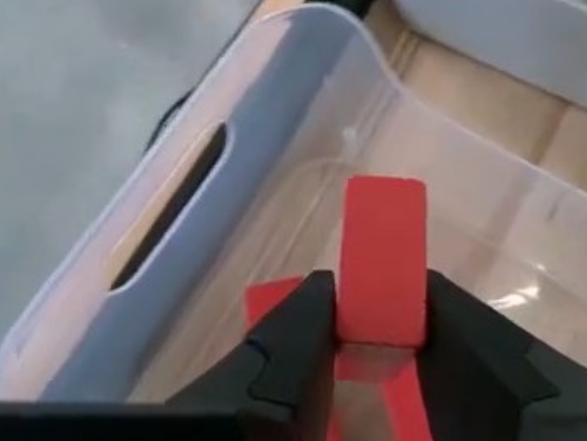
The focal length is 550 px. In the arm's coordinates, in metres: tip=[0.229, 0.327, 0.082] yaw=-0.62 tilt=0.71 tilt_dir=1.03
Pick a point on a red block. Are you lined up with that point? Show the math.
Red block: pixel (387, 248)
Where the gripper would land if it went straight down: (380, 298)
Error right in the picture: about 0.001 m
Error up in the picture: about 0.004 m
Picture right, in the arm's axes = (cos(yaw), sin(yaw)) = (cos(-0.62), sin(-0.62)) = (0.814, -0.581)
Picture up, in the arm's axes = (-sin(yaw), cos(yaw)) = (0.581, 0.814)
Move = error right * picture right + error up * picture up = 0.001 * (0.814, -0.581) + 0.004 * (0.581, 0.814) = (0.003, 0.003) m
New position = tip + move = (0.229, 0.327) + (0.003, 0.003) = (0.232, 0.330) m
Distance to move = sqrt(0.003^2 + 0.003^2) = 0.004 m
Lined up (within 0.02 m)? 0.004 < 0.02, so yes
